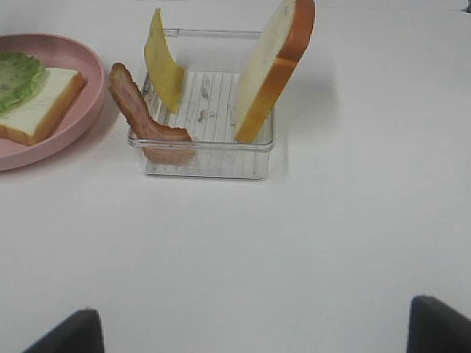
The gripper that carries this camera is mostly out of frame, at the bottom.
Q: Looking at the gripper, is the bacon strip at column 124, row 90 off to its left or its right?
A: left
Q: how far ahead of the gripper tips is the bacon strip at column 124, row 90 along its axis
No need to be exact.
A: around 35 cm
